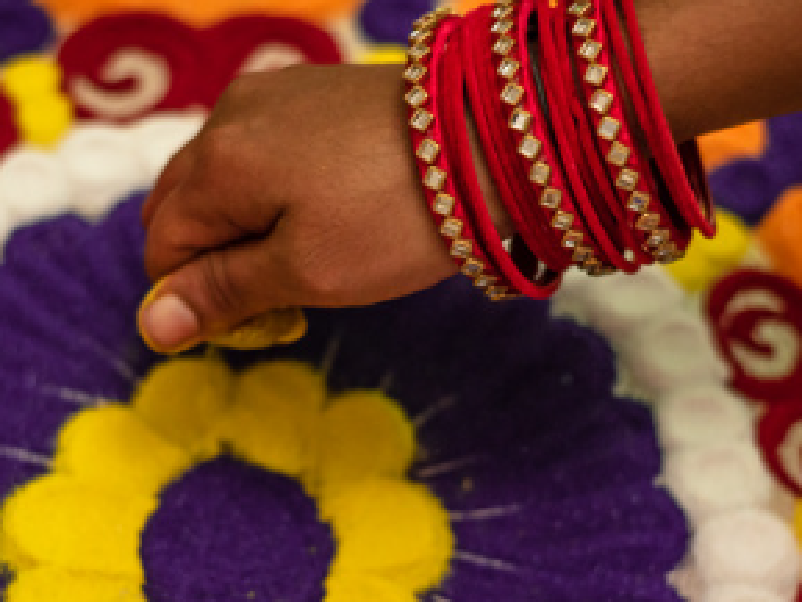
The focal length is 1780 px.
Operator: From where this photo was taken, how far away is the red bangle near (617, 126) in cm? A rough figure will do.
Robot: ~39 cm.
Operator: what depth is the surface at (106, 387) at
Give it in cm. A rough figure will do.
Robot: ~48 cm.
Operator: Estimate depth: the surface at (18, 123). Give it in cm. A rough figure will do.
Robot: ~51 cm.
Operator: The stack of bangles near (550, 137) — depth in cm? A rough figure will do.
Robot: ~40 cm.
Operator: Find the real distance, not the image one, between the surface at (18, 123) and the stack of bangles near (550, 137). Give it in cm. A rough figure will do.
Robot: ~18 cm.
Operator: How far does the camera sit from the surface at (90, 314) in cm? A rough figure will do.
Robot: ~48 cm.
